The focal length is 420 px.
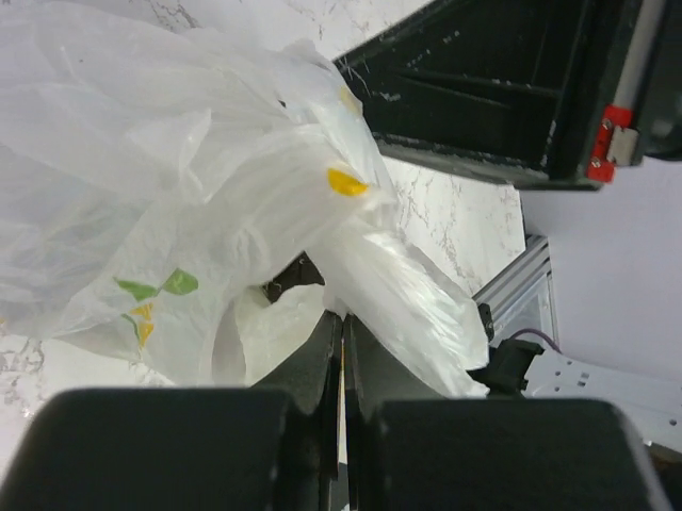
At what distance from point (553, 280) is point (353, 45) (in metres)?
0.602

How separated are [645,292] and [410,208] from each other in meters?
0.455

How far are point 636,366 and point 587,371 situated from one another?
41.3 centimetres

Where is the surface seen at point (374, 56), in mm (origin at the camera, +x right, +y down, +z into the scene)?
(8, -61, 126)

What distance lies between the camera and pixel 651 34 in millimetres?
107

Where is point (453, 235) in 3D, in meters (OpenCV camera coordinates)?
(0.151, -0.031, 0.594)

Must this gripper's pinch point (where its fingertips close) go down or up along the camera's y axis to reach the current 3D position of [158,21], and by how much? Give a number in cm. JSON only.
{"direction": "up", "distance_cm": 20.2}

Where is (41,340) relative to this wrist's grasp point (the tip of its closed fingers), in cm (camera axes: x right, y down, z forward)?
(-22.4, 4.3, 15.5)

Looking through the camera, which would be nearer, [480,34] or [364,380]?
[364,380]

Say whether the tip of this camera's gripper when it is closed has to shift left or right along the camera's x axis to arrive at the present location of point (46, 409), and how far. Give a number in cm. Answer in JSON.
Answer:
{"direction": "left", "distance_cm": 2.2}

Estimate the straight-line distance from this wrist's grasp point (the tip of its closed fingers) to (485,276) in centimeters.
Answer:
56.0

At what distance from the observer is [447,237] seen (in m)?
0.586

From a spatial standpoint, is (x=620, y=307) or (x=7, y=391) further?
(x=620, y=307)

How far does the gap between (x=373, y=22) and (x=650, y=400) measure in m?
0.470

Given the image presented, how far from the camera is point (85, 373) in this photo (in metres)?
0.327

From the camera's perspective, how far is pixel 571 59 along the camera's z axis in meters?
0.116

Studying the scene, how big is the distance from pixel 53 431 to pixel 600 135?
0.128 m

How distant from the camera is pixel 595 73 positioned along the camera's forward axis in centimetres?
11.2

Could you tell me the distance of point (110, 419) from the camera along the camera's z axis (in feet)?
0.106

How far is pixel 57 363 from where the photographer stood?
0.314 metres

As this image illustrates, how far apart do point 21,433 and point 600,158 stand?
0.399 meters

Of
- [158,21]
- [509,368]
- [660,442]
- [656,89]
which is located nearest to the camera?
[656,89]

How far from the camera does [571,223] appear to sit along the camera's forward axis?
723 mm

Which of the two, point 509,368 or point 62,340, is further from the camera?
point 509,368

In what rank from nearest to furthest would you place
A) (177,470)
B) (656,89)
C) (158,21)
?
1. (177,470)
2. (656,89)
3. (158,21)

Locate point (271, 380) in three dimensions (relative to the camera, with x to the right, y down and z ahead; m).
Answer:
(-0.015, 0.024, 0.083)

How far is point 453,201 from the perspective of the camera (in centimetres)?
58.2
